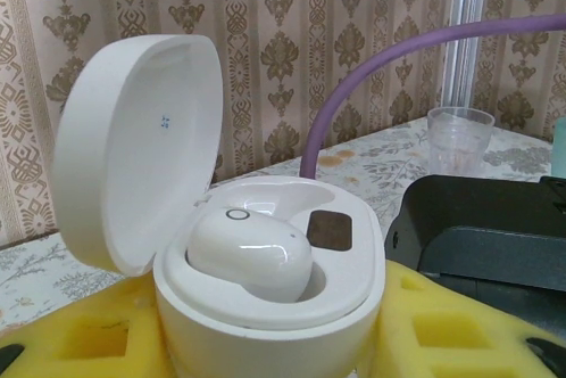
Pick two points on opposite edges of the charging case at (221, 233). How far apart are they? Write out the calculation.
Actual span ≈ 5.9 cm
Edge pixels: (76, 81), (352, 369)
Span in the image = sqrt((352 - 76)^2 + (369 - 81)^2) = 399 px
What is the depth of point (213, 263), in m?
0.07
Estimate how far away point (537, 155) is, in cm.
68.3
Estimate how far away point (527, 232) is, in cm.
12.8
